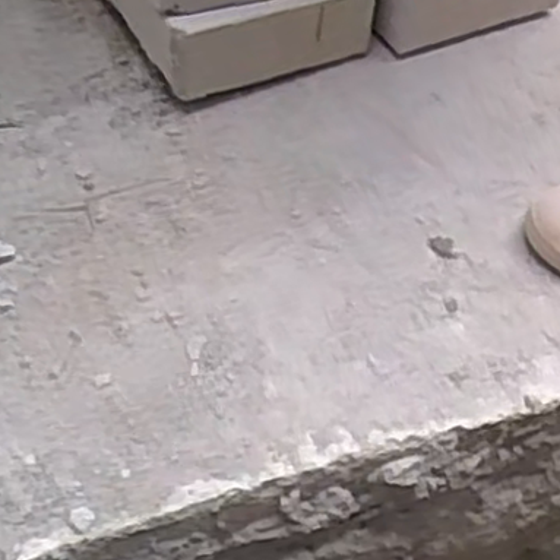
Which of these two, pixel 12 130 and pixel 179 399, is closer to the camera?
pixel 179 399

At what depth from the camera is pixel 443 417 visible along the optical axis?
2.368 feet

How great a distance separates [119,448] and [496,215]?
1.170 feet

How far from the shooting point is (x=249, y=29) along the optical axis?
34.33 inches

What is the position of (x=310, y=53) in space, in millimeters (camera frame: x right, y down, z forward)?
(29, -214, 929)

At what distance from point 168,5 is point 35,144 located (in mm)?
169

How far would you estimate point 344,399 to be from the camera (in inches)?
28.53

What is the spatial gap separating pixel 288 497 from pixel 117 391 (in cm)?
14.1

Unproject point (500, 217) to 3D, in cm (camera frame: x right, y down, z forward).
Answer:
(18.6, -5.2, 82.8)

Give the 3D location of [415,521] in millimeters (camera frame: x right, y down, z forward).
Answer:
(106, 185, 792)

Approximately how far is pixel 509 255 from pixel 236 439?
27.0 cm

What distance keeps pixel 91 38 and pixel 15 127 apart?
14.0 centimetres

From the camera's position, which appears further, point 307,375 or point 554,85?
point 554,85

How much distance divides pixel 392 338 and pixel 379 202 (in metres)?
0.138

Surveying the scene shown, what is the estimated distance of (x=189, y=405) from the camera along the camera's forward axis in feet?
2.364

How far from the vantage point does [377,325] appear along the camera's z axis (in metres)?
0.763

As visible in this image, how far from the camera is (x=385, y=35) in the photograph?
3.156 ft

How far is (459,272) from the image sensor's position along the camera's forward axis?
79.6 cm

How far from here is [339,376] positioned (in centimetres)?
73.5

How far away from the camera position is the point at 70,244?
810 mm
